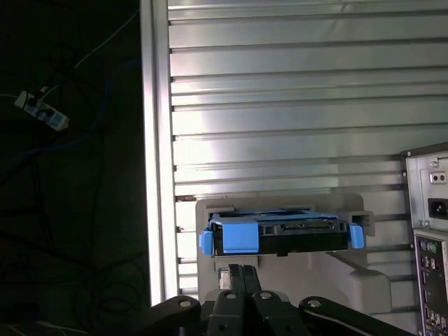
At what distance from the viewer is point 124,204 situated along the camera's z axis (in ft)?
3.809

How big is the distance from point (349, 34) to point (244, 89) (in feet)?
0.541

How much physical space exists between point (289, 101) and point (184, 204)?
195 mm

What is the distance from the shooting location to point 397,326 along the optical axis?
1.166 feet

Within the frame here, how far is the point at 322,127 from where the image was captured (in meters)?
0.369

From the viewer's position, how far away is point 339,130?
369 millimetres

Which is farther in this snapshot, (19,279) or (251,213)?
(19,279)

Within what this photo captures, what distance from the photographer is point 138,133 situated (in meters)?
1.177

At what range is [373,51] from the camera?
37.6cm

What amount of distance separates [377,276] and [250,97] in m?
0.253

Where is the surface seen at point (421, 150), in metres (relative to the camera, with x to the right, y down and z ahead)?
(0.237, -0.026, 0.329)

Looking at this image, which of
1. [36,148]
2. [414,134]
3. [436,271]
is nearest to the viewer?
[436,271]

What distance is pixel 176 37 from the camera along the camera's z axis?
0.372 meters

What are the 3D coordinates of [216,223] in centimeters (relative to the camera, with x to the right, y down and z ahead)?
(-0.6, 4.0, 21.6)

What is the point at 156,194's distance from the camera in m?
0.359

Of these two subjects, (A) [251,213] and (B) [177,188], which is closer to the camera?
(A) [251,213]

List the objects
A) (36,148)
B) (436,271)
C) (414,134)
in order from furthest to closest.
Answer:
(36,148) > (414,134) > (436,271)

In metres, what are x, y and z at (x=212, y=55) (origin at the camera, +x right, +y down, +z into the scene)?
(-0.016, -0.156, 0.372)

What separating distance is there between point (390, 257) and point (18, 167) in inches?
45.85

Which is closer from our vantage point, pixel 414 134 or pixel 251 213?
pixel 251 213

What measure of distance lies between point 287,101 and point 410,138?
173 millimetres

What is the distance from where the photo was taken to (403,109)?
1.221ft

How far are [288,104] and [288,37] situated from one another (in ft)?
0.307
